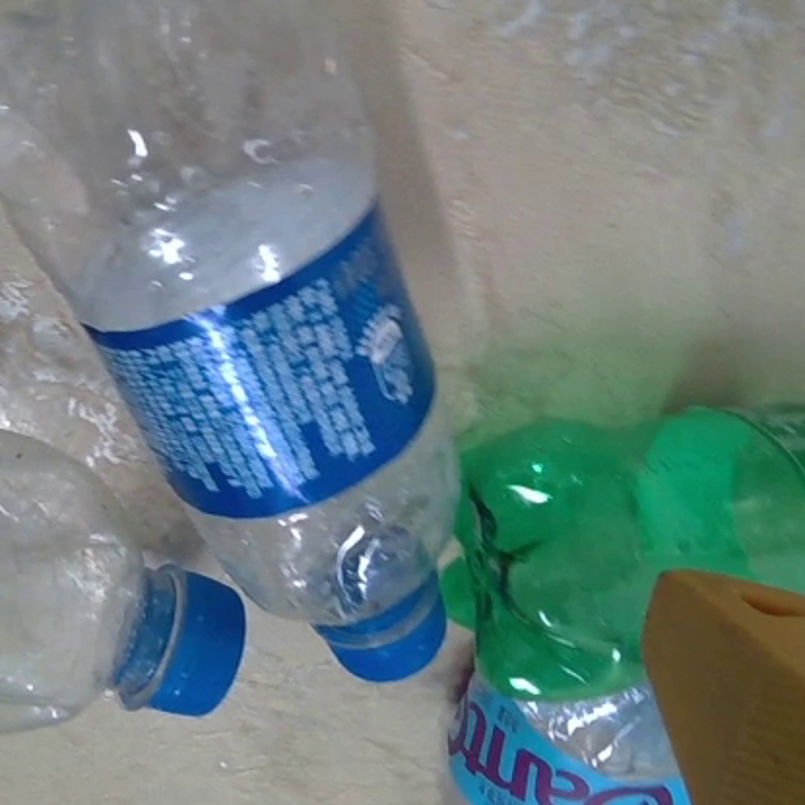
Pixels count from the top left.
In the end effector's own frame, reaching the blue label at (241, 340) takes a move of 0.8 centimeters left, 2.2 centimeters up and 3.1 centimeters forward.
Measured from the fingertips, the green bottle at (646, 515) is 9.7 centimeters away.
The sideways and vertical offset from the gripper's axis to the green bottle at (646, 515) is 7.3 centimeters right and 3.1 centimeters down.
